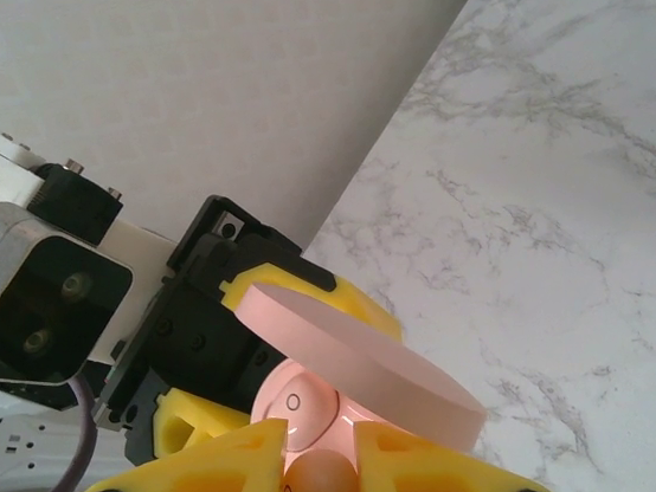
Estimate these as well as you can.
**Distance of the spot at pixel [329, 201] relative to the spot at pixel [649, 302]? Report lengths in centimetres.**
52 cm.

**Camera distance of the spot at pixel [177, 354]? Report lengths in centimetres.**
17 cm.

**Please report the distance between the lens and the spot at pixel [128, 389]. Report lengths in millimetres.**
159 mm.

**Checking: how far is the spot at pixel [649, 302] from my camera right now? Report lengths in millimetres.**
377 mm.

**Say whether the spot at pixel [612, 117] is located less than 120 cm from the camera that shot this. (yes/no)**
Yes.

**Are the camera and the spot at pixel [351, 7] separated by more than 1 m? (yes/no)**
No.

